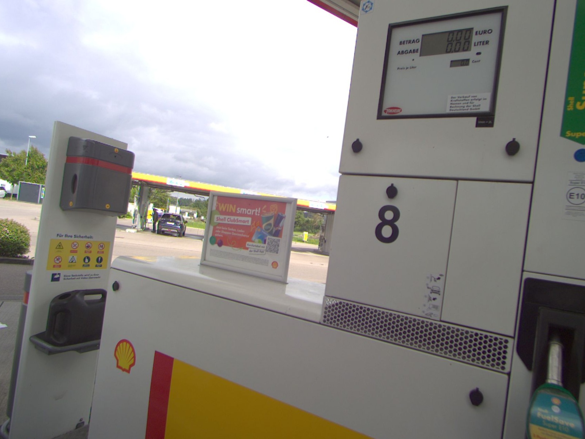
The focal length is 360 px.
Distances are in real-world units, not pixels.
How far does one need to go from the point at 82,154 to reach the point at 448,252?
2864 cm

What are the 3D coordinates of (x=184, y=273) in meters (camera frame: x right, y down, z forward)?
(-3.28, 1.57, 10.93)

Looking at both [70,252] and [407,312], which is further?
[70,252]

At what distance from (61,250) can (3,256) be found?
4.37 meters

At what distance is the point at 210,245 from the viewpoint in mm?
22235

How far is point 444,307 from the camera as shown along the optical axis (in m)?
10.3

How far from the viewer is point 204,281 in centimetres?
892

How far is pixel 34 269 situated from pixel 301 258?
16.3 m

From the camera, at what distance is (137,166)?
2.02m

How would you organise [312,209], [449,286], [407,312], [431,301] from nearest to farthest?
[407,312] → [431,301] → [449,286] → [312,209]

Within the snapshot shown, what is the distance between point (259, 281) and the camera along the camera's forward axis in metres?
11.4

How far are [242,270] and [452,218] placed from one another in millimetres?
16701

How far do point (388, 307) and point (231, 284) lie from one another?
13.3 feet

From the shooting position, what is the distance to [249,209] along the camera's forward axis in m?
1.57

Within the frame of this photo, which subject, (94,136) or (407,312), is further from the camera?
(407,312)

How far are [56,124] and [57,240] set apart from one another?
14.9 m

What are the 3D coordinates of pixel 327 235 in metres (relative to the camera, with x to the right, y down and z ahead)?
(2.90, 1.24, 29.48)

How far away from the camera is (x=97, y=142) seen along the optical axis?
212cm

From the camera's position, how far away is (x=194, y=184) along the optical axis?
24.0 metres

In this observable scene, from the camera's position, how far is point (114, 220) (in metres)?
2.10

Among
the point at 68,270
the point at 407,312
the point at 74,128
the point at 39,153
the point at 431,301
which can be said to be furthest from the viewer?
the point at 39,153

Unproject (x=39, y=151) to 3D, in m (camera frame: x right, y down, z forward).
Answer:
(-34.17, -8.77, 49.11)

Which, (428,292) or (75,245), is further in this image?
(75,245)
